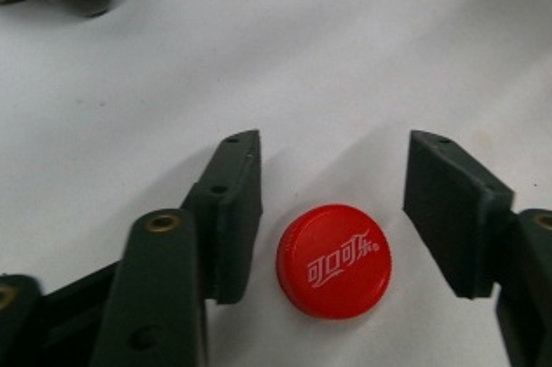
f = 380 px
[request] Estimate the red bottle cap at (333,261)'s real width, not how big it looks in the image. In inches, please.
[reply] around 1.3 in
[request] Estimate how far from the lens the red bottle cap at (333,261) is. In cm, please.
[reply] around 10.6 cm
